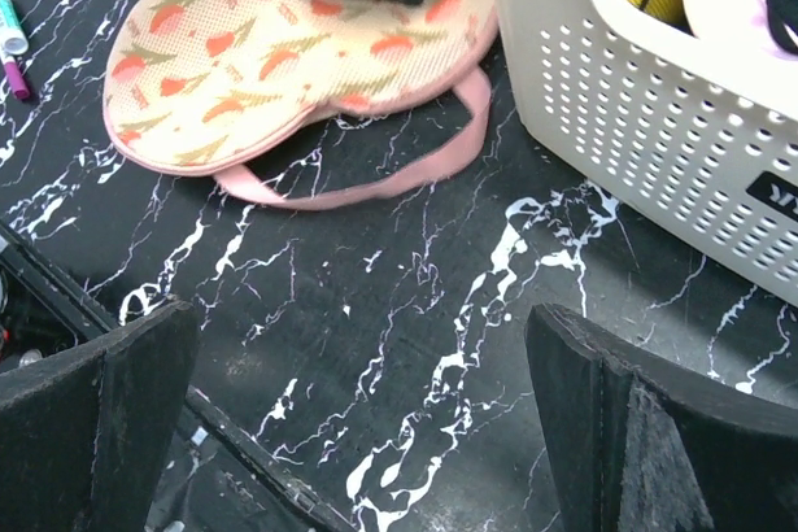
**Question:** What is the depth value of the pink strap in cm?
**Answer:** 36.4 cm.

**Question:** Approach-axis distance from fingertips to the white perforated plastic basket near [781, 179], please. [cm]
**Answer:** 6.2 cm.

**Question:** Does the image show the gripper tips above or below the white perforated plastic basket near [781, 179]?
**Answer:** Below.

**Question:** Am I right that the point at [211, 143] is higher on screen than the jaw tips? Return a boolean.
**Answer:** True.

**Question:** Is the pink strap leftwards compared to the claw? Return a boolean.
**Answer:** False

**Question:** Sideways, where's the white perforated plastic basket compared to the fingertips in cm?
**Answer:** Right by 14.9 cm.

